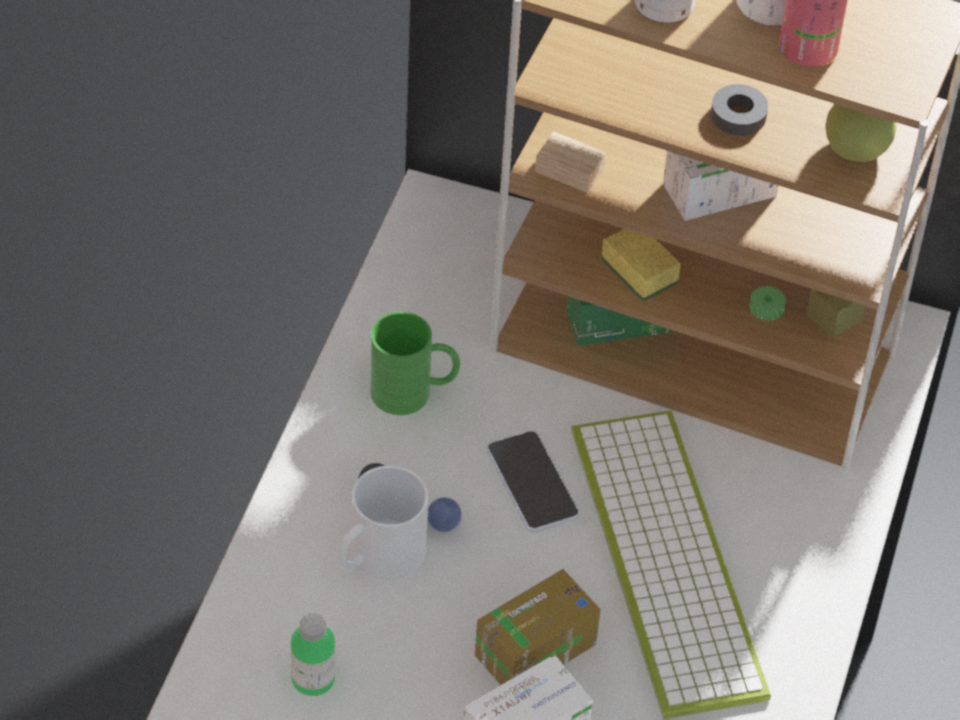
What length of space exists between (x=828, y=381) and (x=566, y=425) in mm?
341

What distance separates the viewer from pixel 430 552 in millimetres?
3396

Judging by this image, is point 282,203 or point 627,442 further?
point 282,203

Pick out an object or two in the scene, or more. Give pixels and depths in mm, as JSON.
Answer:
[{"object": "phone", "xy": [532, 481], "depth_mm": 3461}]

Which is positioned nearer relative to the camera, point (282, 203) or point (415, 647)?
point (415, 647)

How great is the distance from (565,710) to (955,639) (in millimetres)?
1291

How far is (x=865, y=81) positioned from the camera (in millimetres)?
3076

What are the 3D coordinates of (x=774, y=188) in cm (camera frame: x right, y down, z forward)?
(35.0, -20.4, 335.6)

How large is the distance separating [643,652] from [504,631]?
0.590 ft

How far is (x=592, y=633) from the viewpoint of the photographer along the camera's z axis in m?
3.292

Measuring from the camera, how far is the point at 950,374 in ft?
15.208

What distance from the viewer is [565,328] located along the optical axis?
3.616 m

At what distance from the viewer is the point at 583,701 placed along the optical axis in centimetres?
317.8

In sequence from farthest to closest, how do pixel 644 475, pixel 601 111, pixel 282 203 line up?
1. pixel 282 203
2. pixel 644 475
3. pixel 601 111

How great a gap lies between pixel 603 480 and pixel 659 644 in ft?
0.811

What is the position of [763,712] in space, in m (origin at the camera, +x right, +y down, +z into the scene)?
(0.329, 0.409, 3.269)

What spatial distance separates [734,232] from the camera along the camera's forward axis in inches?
131.09

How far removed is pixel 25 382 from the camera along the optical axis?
4545mm
